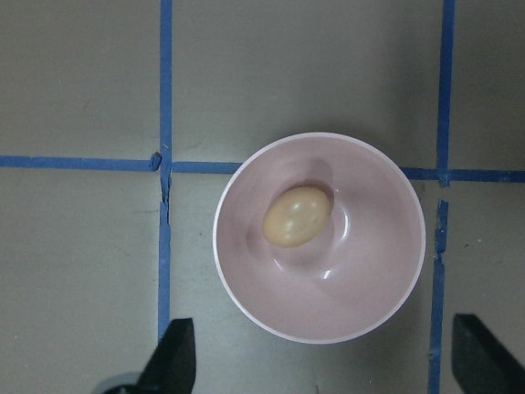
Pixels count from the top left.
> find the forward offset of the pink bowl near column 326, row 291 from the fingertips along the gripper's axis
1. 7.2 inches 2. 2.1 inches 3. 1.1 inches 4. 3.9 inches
1.
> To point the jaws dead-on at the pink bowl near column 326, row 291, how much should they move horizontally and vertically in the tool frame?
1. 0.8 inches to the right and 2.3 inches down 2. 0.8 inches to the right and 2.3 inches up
1.
